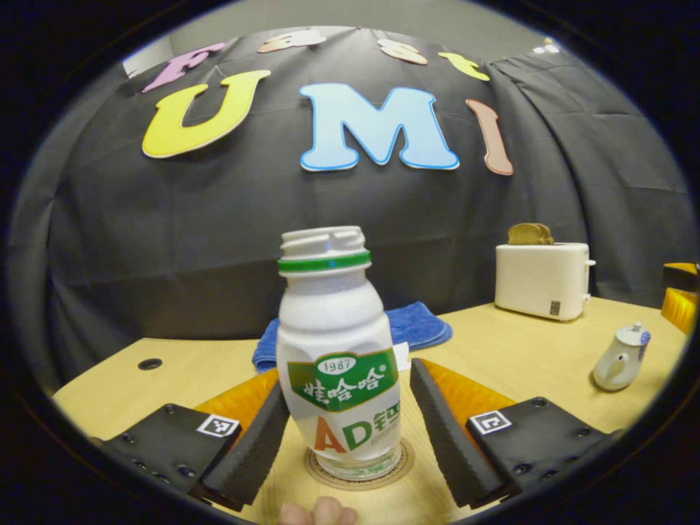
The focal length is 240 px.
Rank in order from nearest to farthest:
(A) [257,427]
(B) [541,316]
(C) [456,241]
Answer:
(A) [257,427], (B) [541,316], (C) [456,241]

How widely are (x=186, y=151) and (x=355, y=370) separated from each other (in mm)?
598

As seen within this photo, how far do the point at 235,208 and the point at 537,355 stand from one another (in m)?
0.614

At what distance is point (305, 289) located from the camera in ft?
0.313

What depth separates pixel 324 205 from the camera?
0.449 m

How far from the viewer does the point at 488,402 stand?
0.078m

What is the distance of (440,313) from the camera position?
516mm

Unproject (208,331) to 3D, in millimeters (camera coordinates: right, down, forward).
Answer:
(-319, 174, 433)

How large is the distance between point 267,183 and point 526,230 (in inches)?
22.29

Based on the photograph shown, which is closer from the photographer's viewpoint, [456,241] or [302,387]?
[302,387]

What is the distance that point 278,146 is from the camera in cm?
42.3

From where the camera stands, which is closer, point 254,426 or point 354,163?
point 254,426

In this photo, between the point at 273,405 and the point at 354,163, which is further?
the point at 354,163

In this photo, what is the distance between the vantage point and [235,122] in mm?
394

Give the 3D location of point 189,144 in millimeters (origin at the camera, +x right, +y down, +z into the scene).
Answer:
(-370, -313, 379)

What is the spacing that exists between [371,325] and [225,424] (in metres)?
0.083

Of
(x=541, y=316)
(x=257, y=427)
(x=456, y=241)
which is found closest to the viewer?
(x=257, y=427)

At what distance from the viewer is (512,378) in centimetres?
20.9

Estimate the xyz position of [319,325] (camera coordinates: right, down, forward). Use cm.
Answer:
(-1.2, 2.9, 9.0)

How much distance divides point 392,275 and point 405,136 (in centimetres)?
37.3

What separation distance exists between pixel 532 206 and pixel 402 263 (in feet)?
1.627

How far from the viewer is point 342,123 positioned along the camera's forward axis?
1.448ft

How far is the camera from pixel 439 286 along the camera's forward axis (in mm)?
505
